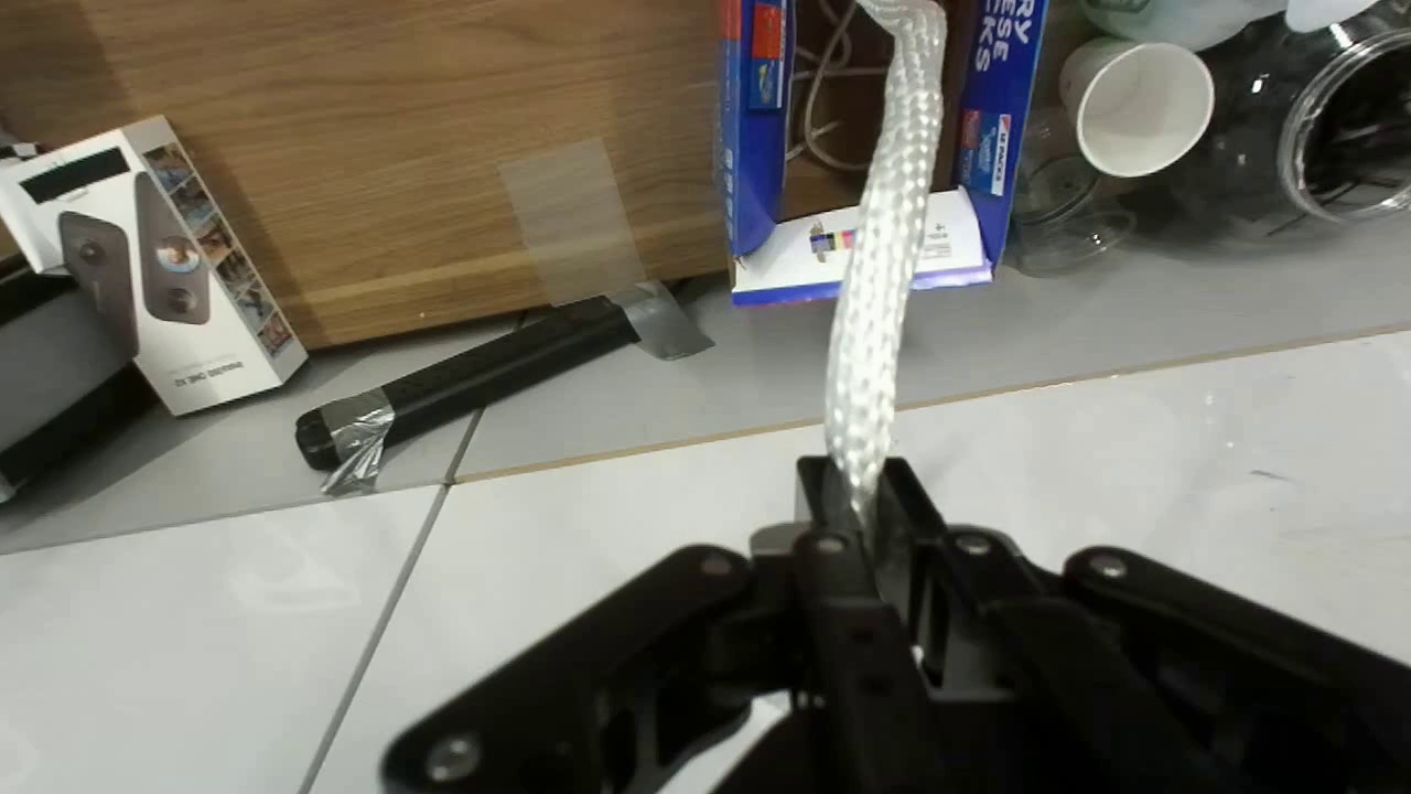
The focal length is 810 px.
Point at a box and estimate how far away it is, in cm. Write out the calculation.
Location: (110, 211)
Edge pixels: (95, 305), (228, 224)
Apparent size = sqrt((228 - 95)^2 + (305 - 224)^2) = 156 px
True size: about 12.3 cm
Distance = focal length * true size / apparent size = 810 * 12.3 / 156 = 63.9 cm
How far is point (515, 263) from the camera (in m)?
0.730
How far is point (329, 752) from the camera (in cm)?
37.4
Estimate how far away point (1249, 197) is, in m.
0.612
